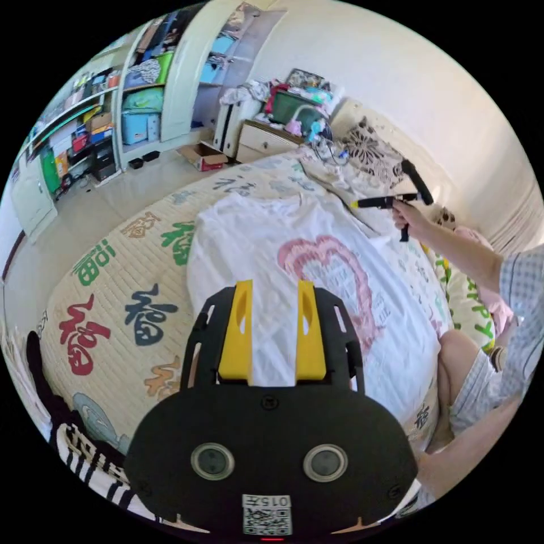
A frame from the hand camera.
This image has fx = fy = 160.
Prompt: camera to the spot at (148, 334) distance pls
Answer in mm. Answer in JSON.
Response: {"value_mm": 169}

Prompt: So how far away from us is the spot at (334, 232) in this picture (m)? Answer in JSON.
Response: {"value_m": 0.420}

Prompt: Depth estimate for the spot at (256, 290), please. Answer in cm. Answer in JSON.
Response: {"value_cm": 25.5}

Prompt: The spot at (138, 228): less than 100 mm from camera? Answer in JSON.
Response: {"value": false}

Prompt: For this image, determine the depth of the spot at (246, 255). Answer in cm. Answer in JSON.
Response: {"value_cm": 28.5}

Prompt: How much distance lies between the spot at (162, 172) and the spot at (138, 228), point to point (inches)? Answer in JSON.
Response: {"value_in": 52.8}

